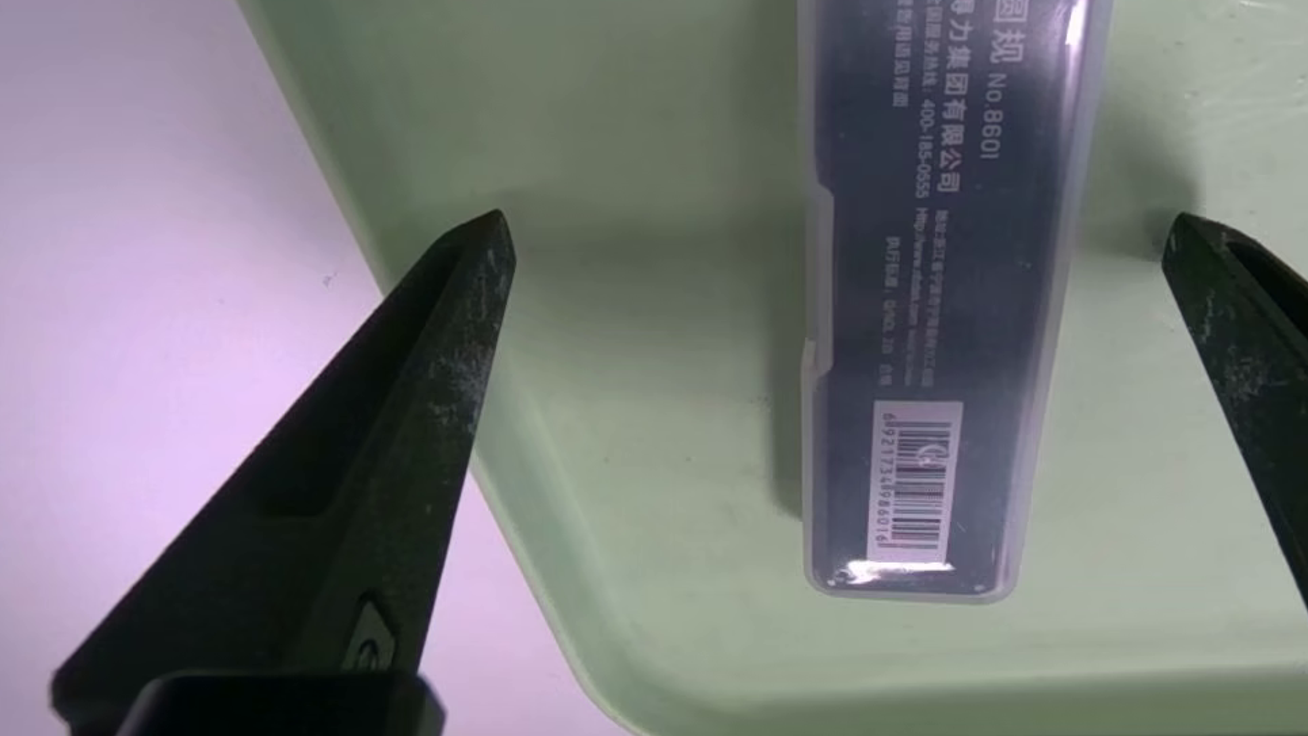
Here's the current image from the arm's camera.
**Is the breadth of the barcode label at column 914, row 423 smaller than 30 millimeters?**
Yes.

**What distance is the barcode label at column 914, row 423 from the camera at, in mm?**
~130 millimeters.

